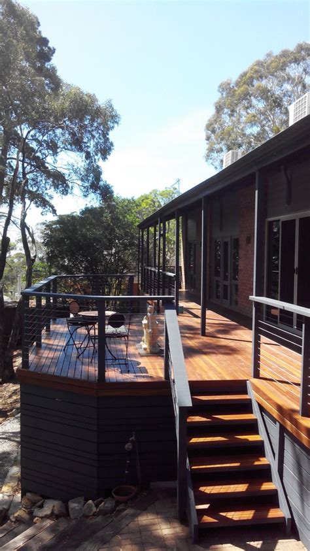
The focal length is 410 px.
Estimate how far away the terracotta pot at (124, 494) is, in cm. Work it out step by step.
Edges: (111, 492), (136, 492)
Actual size ≈ 26.6 cm
Size in the image = 136 − 111 = 25 px
Depth = focal length × actual size / size in the image = 410 × 26.6 / 25 = 436.2 cm
